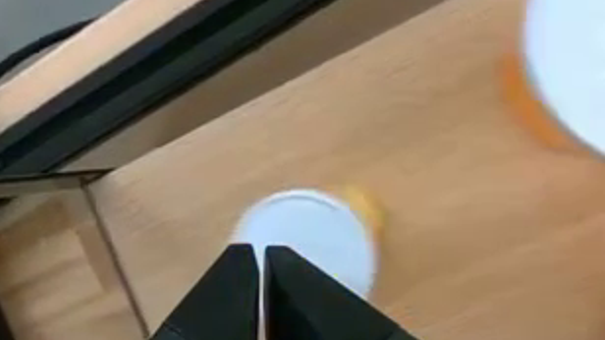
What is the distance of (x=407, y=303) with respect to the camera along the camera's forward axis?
0.17 meters

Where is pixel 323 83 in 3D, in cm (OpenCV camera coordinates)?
(0.5, -2.3, 17.5)

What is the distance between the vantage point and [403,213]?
0.568 feet

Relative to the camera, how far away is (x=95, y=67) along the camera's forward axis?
0.730 feet

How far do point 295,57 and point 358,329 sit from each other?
158 millimetres

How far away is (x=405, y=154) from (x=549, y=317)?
0.173 feet

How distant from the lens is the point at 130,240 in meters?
0.19

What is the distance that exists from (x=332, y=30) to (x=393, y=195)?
0.07 meters

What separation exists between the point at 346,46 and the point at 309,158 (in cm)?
5.9

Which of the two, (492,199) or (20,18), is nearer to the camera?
(492,199)

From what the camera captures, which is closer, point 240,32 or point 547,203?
point 547,203

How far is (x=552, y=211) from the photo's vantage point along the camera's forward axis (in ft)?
0.55

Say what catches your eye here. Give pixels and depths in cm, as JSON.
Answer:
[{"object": "small orange bottle", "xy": [311, 238], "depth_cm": 11.7}]

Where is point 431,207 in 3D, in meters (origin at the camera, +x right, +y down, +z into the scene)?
(0.032, 0.010, 0.172)

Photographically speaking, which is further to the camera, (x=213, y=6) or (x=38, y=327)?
(x=38, y=327)

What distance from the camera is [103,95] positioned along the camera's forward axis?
217 mm

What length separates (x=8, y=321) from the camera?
9.66 inches

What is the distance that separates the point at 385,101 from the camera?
0.568 ft
